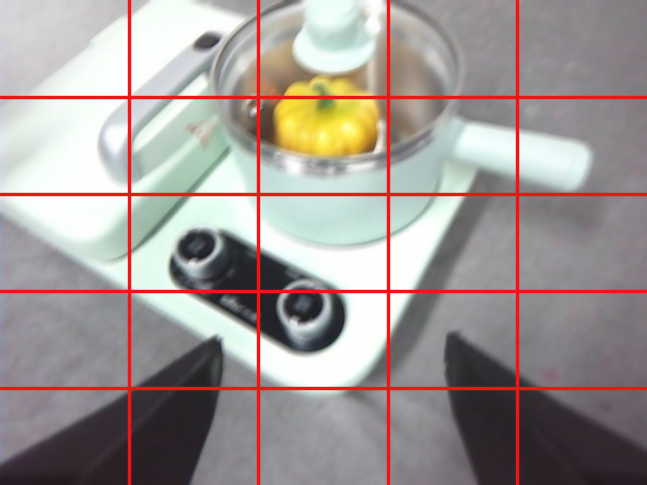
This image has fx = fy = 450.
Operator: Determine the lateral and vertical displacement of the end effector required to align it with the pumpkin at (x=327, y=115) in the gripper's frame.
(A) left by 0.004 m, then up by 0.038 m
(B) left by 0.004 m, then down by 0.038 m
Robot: A
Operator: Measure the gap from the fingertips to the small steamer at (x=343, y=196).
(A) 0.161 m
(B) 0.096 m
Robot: A
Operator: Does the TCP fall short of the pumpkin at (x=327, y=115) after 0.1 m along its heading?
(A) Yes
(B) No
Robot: A
